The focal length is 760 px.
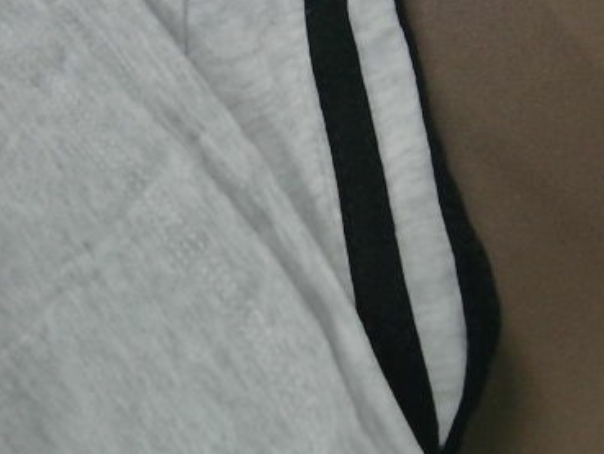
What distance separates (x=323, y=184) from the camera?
0.195 metres

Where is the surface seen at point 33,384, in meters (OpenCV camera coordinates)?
(-0.073, 0.043, 0.204)

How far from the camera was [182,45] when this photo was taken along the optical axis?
20.4 centimetres

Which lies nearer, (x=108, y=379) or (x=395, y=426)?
(x=395, y=426)

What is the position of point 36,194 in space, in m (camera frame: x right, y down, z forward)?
(-0.072, -0.009, 0.206)

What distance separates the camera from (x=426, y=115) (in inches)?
7.60

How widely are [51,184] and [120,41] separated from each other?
0.043 metres

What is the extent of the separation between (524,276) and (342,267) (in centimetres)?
4.5

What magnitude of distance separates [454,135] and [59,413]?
0.418 ft

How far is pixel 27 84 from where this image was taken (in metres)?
0.209

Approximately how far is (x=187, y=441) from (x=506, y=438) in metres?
0.081

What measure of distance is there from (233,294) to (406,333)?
0.045m

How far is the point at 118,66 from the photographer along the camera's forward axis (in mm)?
206

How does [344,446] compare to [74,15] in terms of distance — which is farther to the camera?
[74,15]

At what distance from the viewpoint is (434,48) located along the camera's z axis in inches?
7.66

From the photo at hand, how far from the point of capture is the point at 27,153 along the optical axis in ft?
0.681

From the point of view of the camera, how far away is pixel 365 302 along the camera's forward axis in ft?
0.619

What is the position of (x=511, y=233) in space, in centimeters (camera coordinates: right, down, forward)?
(5.2, 0.2, 18.9)

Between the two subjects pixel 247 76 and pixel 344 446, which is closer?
pixel 344 446

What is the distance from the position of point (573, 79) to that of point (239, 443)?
12.3 centimetres

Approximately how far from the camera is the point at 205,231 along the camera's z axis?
19.7cm
